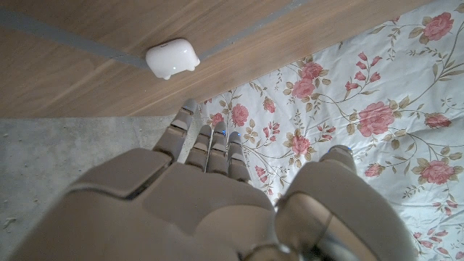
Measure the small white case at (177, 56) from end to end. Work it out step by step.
Real size ≈ 5.7 cm
Endpoints: (149, 66), (194, 51)
Size in pixels = √((194 − 149)² + (66 − 51)²) = 47 px
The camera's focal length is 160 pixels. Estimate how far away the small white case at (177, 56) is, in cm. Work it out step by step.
Distance = focal length × real size / size in pixels = 160 × 5.7 / 47 = 19.4 cm
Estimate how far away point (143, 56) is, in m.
0.20
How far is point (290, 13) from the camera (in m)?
0.22
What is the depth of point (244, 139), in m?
0.54
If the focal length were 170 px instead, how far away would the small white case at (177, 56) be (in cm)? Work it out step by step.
Distance = focal length × real size / size in pixels = 170 × 5.7 / 47 = 20.6 cm
